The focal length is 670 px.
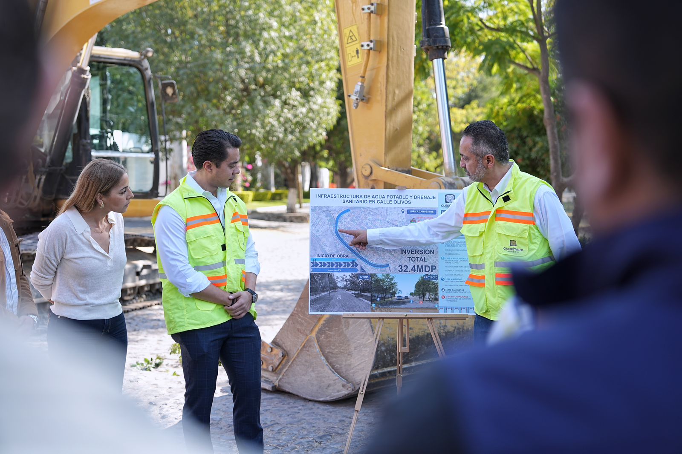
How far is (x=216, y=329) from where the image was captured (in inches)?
150

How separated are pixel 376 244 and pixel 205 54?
15620 millimetres

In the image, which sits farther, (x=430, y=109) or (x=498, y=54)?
(x=430, y=109)

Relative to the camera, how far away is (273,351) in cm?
592

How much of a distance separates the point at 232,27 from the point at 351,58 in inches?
590

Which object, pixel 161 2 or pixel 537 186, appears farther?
pixel 161 2

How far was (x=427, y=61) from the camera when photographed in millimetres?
10602

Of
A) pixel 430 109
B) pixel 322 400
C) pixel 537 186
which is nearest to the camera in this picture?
pixel 537 186

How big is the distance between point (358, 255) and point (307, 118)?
17.8 metres

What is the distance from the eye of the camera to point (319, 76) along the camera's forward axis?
22484mm

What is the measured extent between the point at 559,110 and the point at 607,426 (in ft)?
2.17

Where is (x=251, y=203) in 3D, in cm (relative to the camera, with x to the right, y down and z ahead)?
(-532, -140, 3994)

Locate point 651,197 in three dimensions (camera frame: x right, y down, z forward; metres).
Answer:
(0.34, -0.03, 0.73)

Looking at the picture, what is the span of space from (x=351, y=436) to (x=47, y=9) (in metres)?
4.70

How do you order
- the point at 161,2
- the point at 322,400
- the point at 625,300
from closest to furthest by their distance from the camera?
the point at 625,300 < the point at 322,400 < the point at 161,2

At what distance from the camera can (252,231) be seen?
2167cm

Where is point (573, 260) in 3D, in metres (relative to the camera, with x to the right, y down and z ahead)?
(0.28, 0.04, 0.81)

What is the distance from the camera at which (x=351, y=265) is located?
4.77 meters

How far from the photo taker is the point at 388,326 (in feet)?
18.8

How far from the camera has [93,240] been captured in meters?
3.95

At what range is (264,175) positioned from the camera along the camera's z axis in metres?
49.8

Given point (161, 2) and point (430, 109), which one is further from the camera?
point (430, 109)

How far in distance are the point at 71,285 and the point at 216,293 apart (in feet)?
2.93
